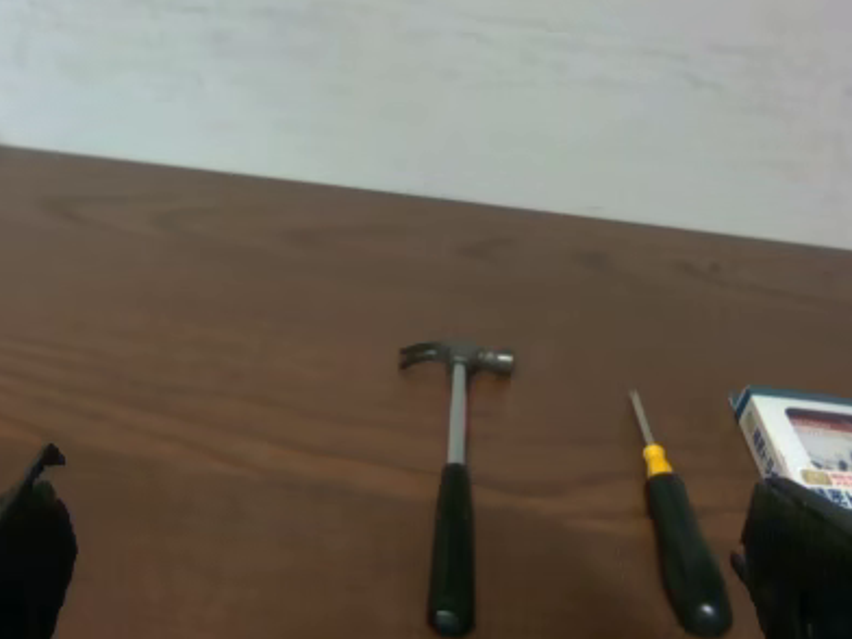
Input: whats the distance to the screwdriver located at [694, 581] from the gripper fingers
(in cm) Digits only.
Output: 23.6
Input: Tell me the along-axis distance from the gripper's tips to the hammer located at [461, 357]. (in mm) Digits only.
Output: 283
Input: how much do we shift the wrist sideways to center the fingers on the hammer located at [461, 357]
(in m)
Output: 0.034 to the right
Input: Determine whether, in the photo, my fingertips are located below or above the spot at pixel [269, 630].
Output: above
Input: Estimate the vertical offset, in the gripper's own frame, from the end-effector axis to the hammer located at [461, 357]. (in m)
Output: 0.139 down
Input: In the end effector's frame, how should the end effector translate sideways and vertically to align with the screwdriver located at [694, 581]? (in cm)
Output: 11.7 to the right; 15.5 down
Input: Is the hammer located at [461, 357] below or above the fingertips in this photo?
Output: above
